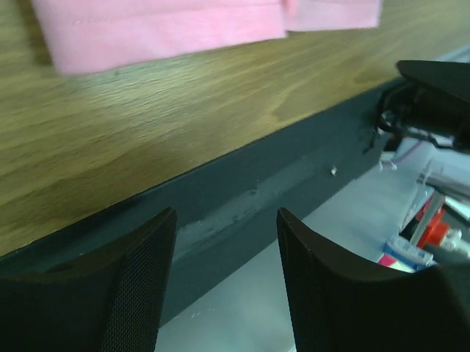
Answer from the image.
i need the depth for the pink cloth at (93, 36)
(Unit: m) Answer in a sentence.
The distance from the camera to the pink cloth at (93, 36) comes out to 0.103m.

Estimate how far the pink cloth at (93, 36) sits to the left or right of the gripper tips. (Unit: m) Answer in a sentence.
Lining my fingers up with the pink cloth at (93, 36) takes a sideways move of 0.046m to the left.

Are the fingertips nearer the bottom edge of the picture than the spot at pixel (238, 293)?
No.

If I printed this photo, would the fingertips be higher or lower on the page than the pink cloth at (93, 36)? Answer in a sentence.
The fingertips are lower in the photo.

